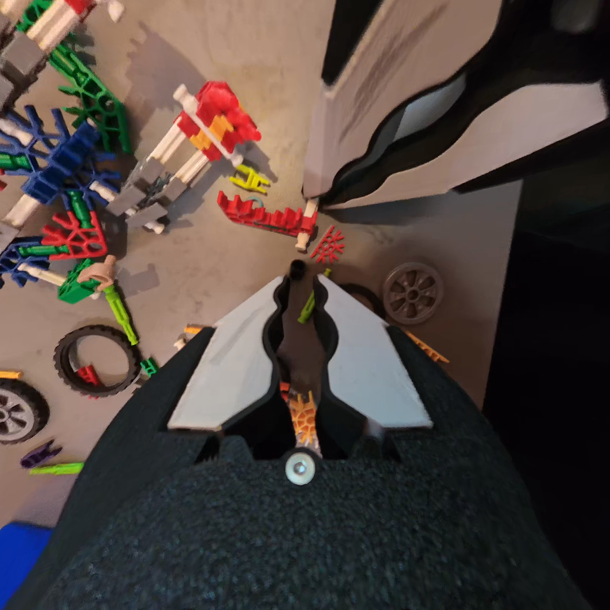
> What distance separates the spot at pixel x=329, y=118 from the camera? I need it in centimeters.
About 8.2 cm
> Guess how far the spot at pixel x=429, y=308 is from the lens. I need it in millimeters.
About 163 mm
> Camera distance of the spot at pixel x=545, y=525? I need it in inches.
About 6.1 in
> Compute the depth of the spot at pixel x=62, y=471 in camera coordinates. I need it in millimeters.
About 175 mm
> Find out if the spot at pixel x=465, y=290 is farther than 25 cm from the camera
No
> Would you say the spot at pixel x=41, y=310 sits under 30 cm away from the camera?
Yes
